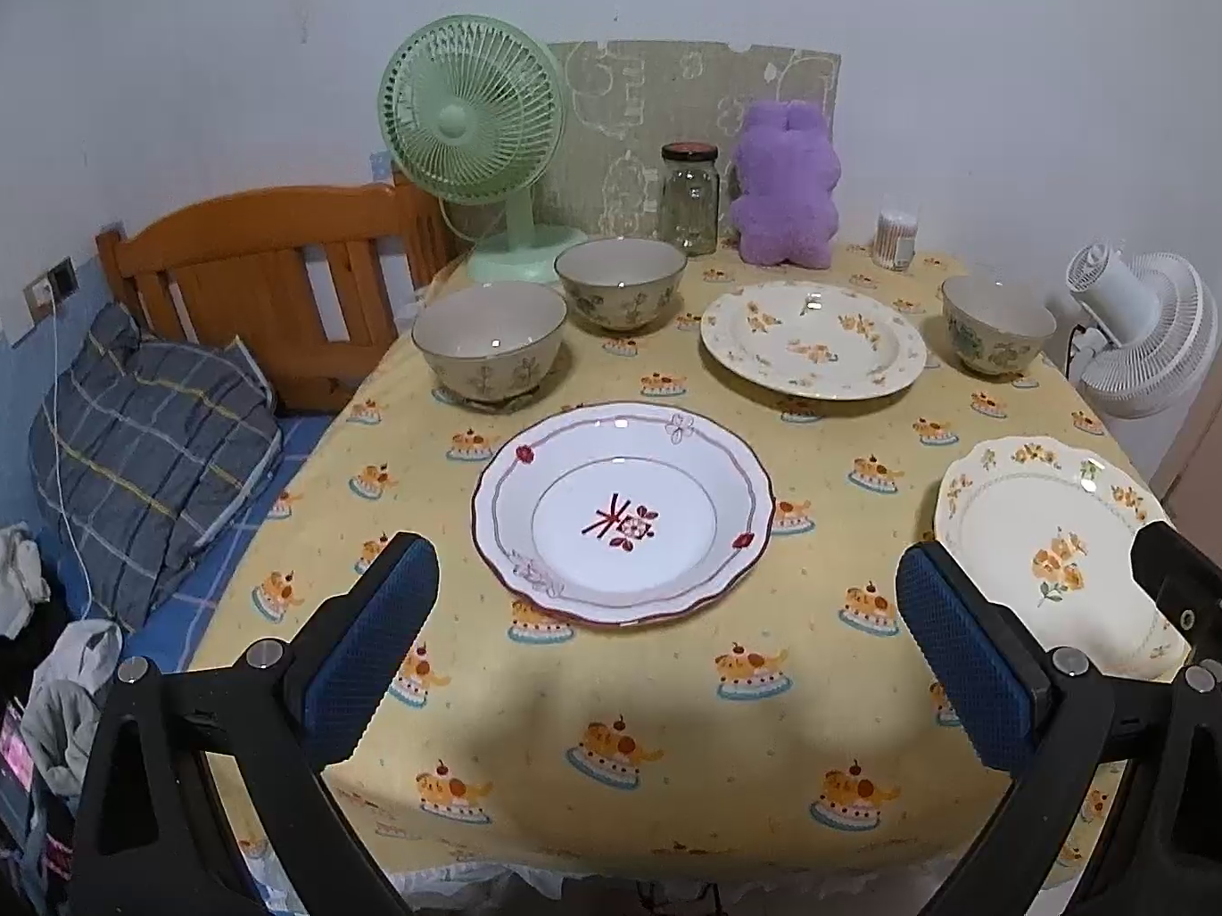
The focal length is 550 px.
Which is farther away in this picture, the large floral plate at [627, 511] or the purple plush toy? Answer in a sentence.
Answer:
My answer is the purple plush toy.
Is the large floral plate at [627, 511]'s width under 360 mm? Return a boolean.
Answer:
true
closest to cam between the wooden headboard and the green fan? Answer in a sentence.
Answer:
That would be the green fan.
